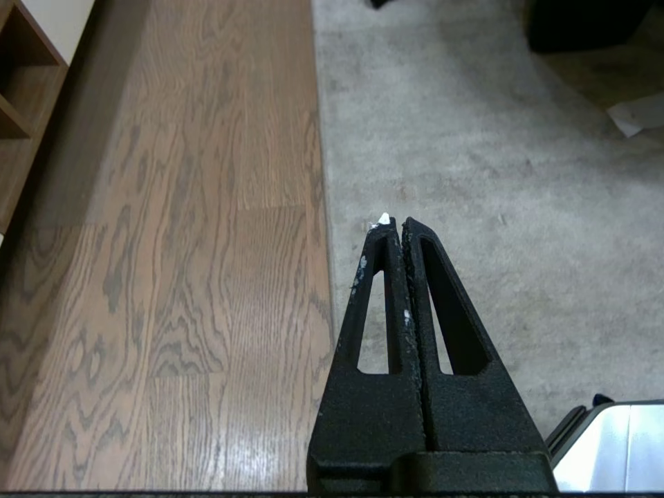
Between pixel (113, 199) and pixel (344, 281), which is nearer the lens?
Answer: pixel (344, 281)
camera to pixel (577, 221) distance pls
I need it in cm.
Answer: 78.0
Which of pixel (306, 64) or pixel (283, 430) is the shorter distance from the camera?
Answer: pixel (283, 430)
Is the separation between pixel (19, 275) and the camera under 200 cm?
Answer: yes
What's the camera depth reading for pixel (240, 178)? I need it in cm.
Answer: 87.7
